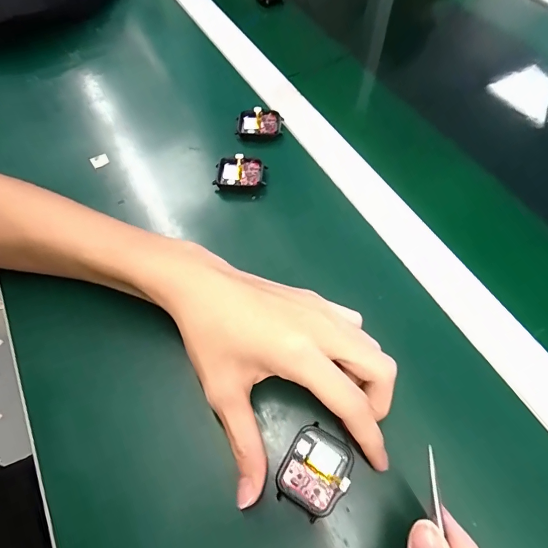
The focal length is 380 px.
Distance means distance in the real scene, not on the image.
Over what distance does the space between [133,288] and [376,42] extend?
84.7 cm

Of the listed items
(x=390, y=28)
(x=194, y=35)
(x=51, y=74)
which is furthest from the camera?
(x=390, y=28)

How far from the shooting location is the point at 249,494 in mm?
218

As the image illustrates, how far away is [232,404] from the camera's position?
8.92 inches

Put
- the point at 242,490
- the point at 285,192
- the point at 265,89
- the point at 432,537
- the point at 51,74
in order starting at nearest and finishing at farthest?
the point at 432,537 → the point at 242,490 → the point at 51,74 → the point at 285,192 → the point at 265,89

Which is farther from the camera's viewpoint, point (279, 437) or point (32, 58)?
point (32, 58)

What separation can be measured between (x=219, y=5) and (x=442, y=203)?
976mm

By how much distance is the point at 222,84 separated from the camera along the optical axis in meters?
0.700

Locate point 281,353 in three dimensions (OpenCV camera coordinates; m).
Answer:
(0.004, 0.045, 0.217)

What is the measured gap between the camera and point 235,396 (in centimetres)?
22.7

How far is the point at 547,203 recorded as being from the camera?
4.019ft

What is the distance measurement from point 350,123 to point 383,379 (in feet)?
2.967

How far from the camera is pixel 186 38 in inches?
23.81

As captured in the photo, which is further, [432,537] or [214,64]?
[214,64]

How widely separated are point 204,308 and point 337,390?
9.5 cm

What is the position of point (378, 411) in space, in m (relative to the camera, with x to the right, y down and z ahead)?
(0.065, 0.085, 0.234)

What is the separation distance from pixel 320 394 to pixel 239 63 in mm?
743

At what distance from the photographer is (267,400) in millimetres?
260

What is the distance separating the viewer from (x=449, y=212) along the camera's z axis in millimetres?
1316

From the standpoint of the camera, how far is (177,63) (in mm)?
599

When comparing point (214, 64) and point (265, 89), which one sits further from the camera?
point (265, 89)

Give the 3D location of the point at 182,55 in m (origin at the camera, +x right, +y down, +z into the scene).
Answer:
(-0.148, -0.352, 0.610)

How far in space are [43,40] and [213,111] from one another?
0.311 m
